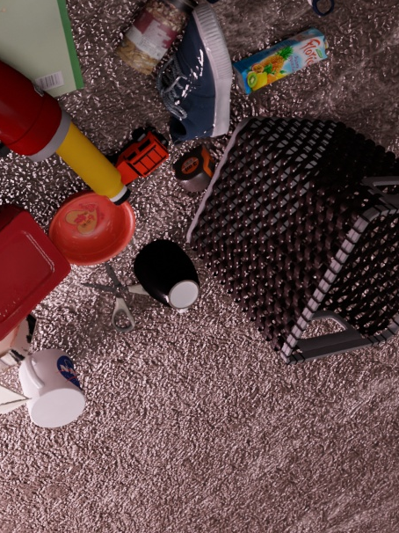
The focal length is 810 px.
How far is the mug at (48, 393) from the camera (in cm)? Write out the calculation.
Opposite edges: (39, 350), (63, 425)
Physical span parallel to the image plane ~ 12.7 cm
Span in pixels = sqrt((63 - 39)**2 + (425 - 350)**2) = 79 px
Distance = focal length * physical span / span in pixels = 810 * 12.7 / 79 = 130.2 cm
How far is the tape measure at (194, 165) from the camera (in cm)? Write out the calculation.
Opposite edges: (178, 182), (214, 159)
Physical span parallel to the image plane ~ 6.1 cm
Span in pixels = sqrt((214 - 178)**2 + (182 - 159)**2) = 43 px
Distance = focal length * physical span / span in pixels = 810 * 6.1 / 43 = 114.9 cm
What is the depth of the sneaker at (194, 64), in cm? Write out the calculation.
Opposite edges: (199, 5), (220, 135)
Physical span parallel to the image plane ~ 16.9 cm
Span in pixels = sqrt((220 - 199)**2 + (135 - 5)**2) = 132 px
Distance = focal length * physical span / span in pixels = 810 * 16.9 / 132 = 103.7 cm
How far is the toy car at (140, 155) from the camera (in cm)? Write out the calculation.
Opposite edges: (118, 172), (163, 135)
Physical span parallel to the image plane ~ 8.0 cm
Span in pixels = sqrt((163 - 118)**2 + (172 - 135)**2) = 58 px
Distance = focal length * physical span / span in pixels = 810 * 8.0 / 58 = 111.7 cm
